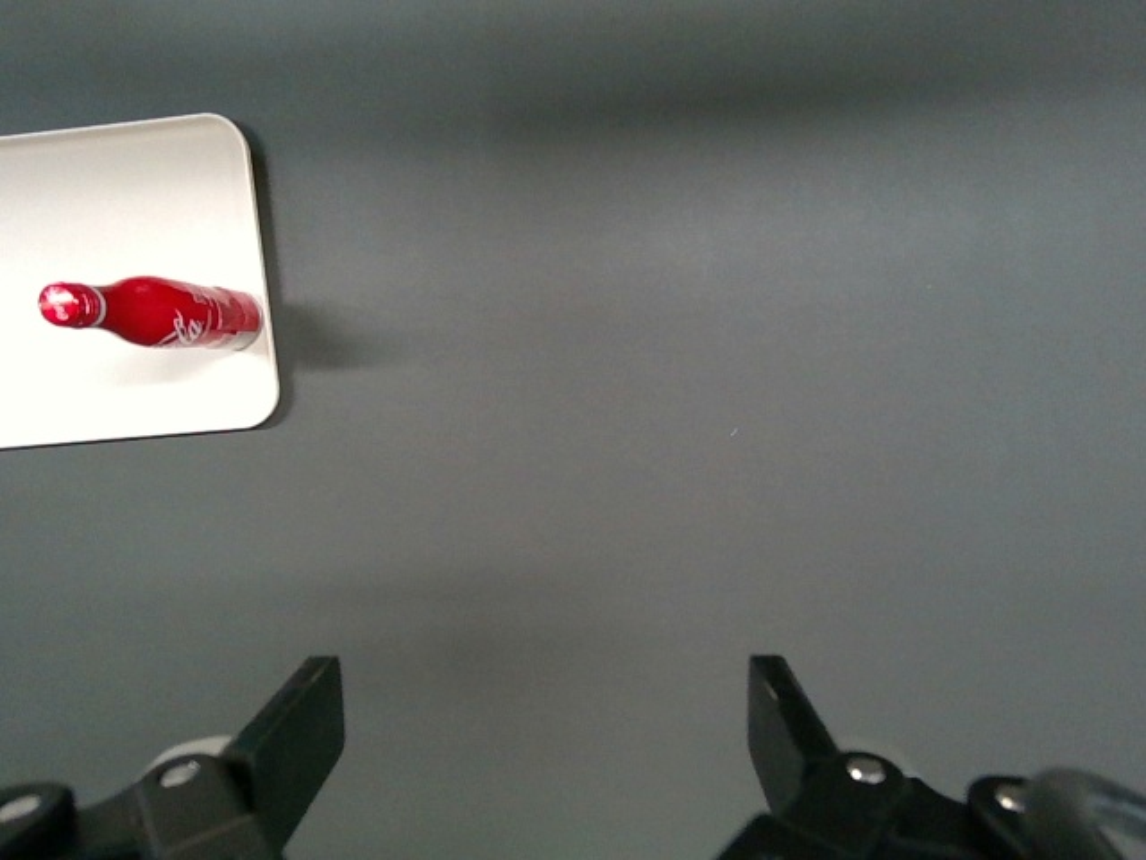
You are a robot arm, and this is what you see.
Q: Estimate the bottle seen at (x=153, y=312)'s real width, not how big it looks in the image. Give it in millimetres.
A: Around 48 millimetres, I'd say.
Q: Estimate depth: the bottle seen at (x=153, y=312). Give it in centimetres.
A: 47.2 centimetres from the camera.
